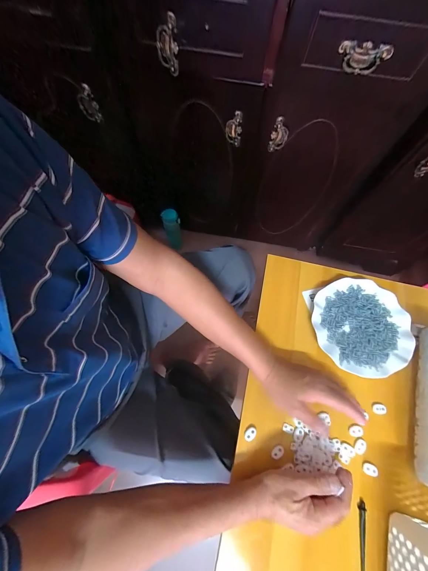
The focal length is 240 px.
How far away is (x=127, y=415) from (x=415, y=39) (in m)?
0.820

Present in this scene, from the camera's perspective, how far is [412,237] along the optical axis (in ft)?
2.648

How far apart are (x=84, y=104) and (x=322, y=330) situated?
2.338 feet

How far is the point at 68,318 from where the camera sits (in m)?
0.262

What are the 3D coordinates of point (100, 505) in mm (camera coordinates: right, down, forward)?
(-142, 274, 294)

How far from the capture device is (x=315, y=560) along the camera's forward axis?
1.251 feet

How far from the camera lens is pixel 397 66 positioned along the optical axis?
415 mm

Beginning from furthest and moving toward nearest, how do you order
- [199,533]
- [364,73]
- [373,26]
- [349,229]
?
[349,229], [364,73], [373,26], [199,533]

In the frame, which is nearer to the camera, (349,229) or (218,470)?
(218,470)

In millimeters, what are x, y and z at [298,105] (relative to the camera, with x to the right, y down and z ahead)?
(189, -403, 530)

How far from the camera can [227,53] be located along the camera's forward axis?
43.9cm

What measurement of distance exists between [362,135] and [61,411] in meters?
0.841

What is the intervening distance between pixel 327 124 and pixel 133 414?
0.762 meters

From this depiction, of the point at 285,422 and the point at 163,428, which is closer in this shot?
the point at 285,422

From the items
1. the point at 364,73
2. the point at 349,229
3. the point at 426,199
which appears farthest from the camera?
the point at 349,229

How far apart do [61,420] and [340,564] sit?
474 millimetres

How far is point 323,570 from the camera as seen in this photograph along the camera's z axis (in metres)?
0.369

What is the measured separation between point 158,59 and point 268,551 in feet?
2.994

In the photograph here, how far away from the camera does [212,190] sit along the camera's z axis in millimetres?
811

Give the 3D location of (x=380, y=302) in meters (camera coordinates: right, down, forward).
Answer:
(0.331, 0.033, 0.469)

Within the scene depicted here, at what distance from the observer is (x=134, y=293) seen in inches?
20.12

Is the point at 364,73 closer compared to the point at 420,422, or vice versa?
the point at 420,422

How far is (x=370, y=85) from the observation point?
46.5 cm
